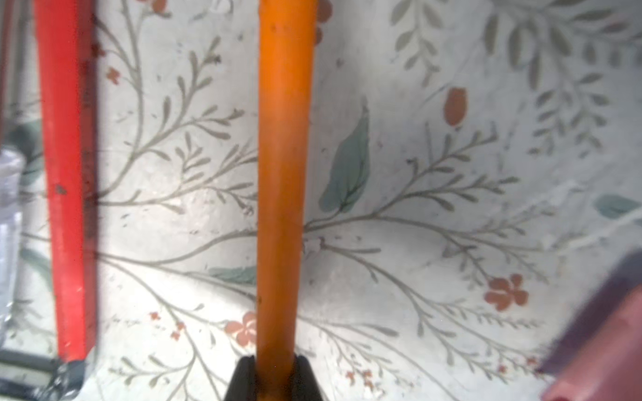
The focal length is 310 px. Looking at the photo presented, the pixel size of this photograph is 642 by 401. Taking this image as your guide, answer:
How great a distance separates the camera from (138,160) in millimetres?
85

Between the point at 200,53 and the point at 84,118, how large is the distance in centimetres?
3.6

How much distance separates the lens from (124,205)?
9.0 cm

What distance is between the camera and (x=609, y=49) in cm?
8.9

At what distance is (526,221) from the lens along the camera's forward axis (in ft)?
0.34

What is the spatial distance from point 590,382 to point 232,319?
118 millimetres

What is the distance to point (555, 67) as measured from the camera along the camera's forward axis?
0.292 ft

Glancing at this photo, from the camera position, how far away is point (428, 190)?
9.8 centimetres

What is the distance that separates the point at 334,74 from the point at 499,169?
54mm

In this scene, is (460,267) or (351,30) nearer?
(351,30)

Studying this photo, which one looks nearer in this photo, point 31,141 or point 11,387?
point 31,141

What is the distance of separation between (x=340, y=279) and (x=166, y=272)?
59 mm

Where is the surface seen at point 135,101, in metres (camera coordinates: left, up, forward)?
(0.052, 0.026, 0.080)

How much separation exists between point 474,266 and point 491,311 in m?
0.02

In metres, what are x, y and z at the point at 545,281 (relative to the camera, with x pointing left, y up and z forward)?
(-0.071, -0.024, 0.113)

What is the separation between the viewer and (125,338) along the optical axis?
10.8 centimetres

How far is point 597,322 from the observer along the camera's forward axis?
121mm

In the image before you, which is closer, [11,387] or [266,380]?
[266,380]

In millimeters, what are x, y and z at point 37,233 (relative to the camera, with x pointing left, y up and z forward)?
(93, -10, 90)

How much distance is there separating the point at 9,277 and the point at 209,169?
3.12 inches

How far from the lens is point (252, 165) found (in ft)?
0.29
